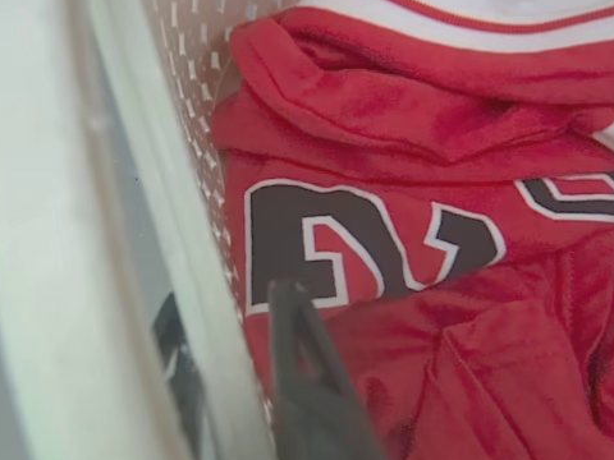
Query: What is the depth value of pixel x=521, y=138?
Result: 244mm
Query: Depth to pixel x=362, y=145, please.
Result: 238mm
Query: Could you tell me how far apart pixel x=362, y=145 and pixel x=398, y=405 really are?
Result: 98mm
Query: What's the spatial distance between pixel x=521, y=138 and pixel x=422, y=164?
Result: 37mm
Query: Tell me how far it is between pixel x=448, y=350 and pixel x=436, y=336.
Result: 7mm
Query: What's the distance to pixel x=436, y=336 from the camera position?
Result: 238mm
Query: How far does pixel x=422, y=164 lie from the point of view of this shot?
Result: 245mm
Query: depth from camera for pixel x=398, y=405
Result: 232mm
